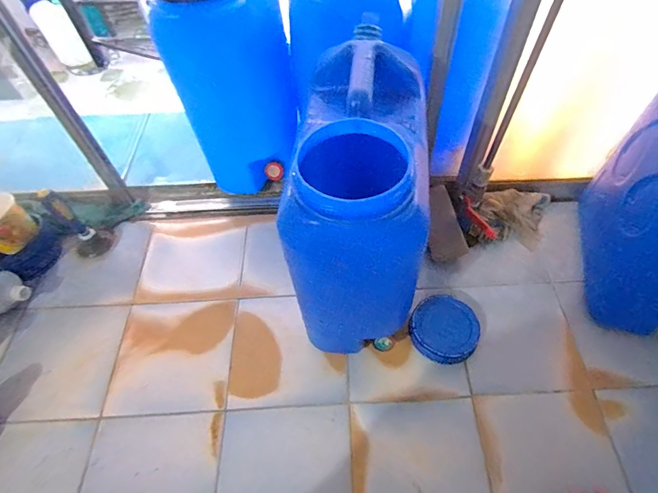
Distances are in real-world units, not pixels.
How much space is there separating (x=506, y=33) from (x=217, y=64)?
1.470 ft

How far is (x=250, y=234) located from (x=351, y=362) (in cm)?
34.4

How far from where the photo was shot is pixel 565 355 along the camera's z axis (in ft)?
2.143

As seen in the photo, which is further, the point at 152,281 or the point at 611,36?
the point at 152,281

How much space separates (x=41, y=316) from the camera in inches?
29.91

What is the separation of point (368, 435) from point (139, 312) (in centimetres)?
46.8

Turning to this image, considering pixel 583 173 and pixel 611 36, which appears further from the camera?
pixel 583 173

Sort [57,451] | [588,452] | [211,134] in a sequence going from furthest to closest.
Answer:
[211,134] > [57,451] > [588,452]

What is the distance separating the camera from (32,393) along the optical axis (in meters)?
0.682

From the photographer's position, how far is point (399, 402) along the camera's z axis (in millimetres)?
630

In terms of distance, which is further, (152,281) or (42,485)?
(152,281)

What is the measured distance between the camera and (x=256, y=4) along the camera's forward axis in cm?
61.3

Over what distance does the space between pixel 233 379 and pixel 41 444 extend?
0.297 meters

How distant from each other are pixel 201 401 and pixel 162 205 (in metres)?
0.455

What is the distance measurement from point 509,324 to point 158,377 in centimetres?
62.1

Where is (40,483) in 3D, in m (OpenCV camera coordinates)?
(-0.419, 0.346, 0.599)

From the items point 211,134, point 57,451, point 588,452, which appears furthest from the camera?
point 211,134

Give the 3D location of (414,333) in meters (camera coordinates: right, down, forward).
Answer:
(0.150, 0.150, 0.669)

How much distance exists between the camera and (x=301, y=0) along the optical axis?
0.599 meters

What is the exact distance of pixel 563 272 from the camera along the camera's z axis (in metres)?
0.743

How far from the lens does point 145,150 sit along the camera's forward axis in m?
1.008

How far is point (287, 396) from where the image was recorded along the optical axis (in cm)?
65.3

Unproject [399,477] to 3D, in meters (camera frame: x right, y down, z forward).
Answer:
(0.106, 0.342, 0.574)
